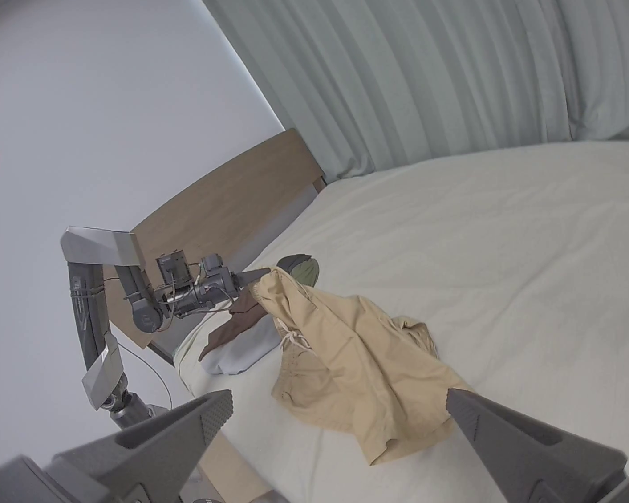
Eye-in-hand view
> How far does pixel (x=239, y=265) lie from the point of view of this shot?
About 1.221 metres.
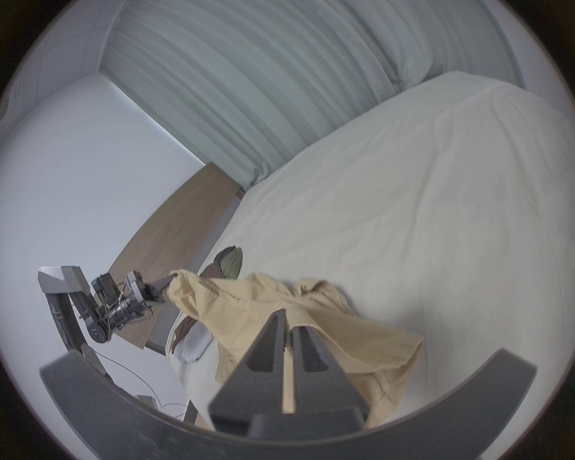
> How far does pixel (x=178, y=106) lie from the point of view of this shot?
About 0.913 metres.
